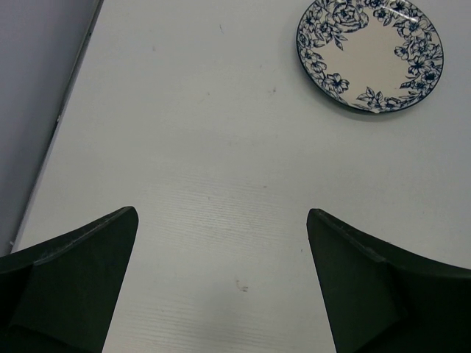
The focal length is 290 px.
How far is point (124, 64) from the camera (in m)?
0.419
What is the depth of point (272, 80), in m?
0.416
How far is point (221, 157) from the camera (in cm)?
38.1
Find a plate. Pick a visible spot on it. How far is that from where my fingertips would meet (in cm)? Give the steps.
Where the fingertips would meet: at (221, 213), depth ≈ 14.9 cm
Plate: at (370, 54), depth ≈ 42.8 cm
Ahead = object depth - fingertip depth = 42.8 - 14.9 = 27.9 cm
Right of the fingertips ≈ 21.3 cm
Down from the fingertips ≈ -20.8 cm
Distance = sqrt(ahead^2 + right^2 + down^2) = sqrt(27.9^2 + 21.3^2 + (-20.8)^2) = 40.8 cm
